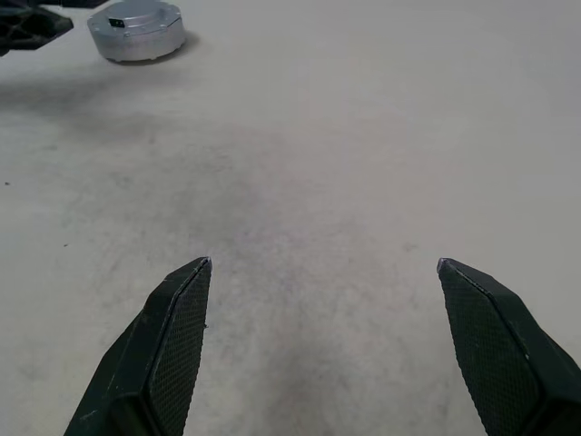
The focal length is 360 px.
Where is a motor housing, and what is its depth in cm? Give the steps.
Location: (137, 31)
Opposite edges: (91, 35), (182, 25)
Span in pixels = sqrt((182 - 91)**2 + (35 - 25)**2) = 92 px
Real span ~ 8.6 cm
Distance from the camera = focal length * real span / span in pixels = 360 * 8.6 / 92 = 33.7 cm
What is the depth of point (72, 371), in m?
0.15
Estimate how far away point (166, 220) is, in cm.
20.8
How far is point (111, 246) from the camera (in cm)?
19.5
